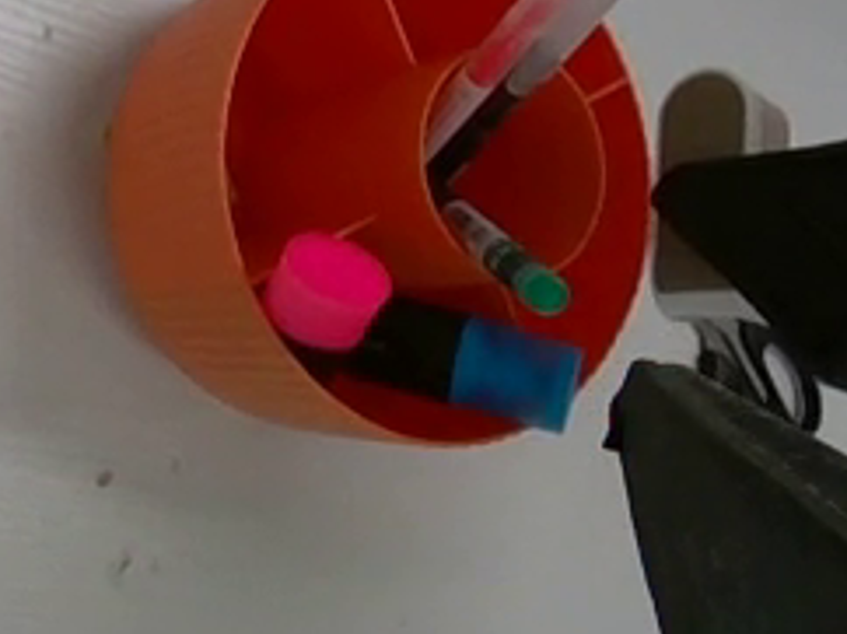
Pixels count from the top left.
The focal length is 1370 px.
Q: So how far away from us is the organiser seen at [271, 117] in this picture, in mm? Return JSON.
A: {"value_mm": 392}
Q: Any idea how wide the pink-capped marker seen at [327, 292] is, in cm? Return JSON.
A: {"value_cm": 2.5}
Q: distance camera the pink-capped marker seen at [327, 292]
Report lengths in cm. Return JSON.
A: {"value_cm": 30.5}
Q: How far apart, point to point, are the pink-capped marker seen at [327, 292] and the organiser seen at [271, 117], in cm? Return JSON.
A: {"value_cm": 10.0}
